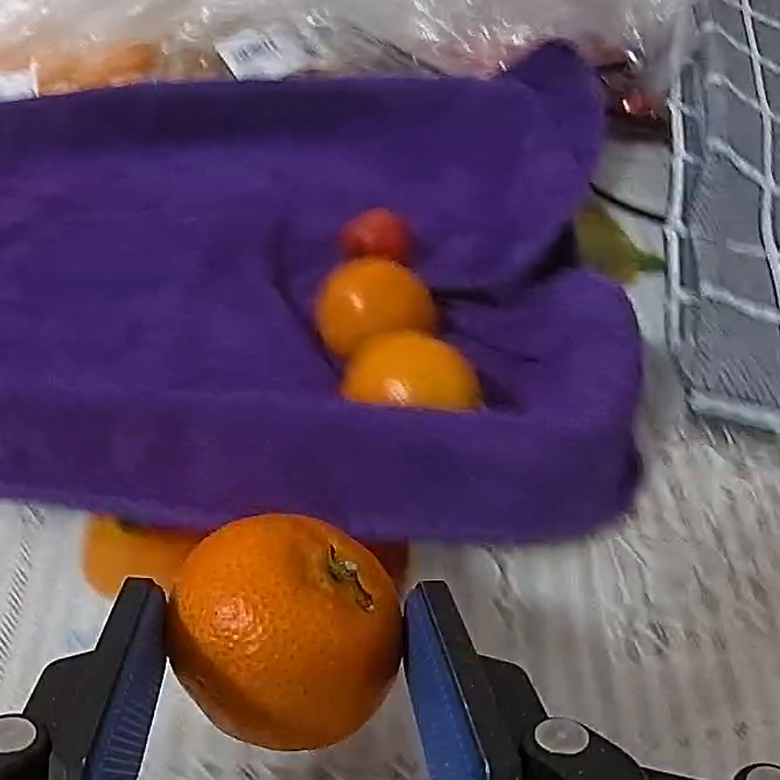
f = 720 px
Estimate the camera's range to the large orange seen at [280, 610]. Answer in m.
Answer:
0.099
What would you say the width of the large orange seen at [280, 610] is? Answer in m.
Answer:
0.035
